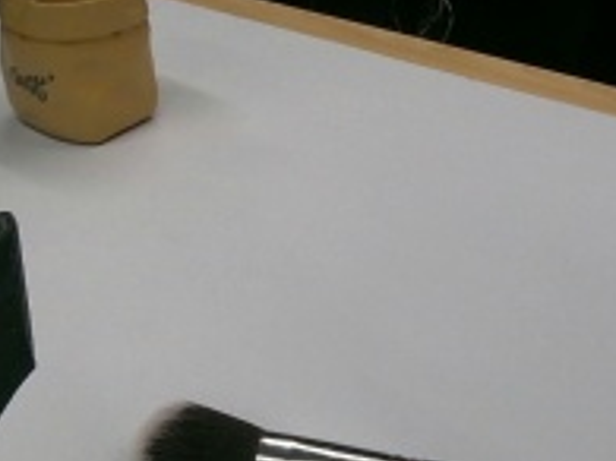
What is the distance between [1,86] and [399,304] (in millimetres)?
296

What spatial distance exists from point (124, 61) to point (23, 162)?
0.072 metres

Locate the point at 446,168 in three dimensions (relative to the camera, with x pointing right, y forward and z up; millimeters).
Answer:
(70, 346, 31)

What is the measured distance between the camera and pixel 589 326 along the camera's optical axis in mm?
253

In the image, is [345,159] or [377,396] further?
[345,159]

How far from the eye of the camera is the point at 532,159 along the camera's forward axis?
356 mm

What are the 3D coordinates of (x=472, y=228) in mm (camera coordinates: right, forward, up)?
(72, 304, 1)

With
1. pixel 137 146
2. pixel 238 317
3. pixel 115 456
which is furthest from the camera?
pixel 137 146

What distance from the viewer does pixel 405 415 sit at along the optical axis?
21.8cm

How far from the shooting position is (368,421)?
0.215 m

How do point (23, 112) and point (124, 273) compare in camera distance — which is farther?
point (23, 112)

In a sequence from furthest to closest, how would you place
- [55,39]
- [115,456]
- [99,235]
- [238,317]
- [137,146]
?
1. [137,146]
2. [55,39]
3. [99,235]
4. [238,317]
5. [115,456]

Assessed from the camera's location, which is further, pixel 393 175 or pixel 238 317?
pixel 393 175

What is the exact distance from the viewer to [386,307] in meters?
0.260

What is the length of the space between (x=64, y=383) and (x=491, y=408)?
0.454ft

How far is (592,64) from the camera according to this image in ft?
5.411

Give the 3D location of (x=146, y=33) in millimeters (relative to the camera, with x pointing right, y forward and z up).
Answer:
(-84, 353, 103)

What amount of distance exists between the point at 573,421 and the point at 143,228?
18.5 centimetres

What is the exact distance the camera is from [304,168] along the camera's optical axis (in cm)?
34.4

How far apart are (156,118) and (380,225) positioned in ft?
0.512

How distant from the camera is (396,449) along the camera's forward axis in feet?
0.679

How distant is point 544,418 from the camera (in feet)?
0.714

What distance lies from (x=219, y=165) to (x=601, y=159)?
19.7 cm
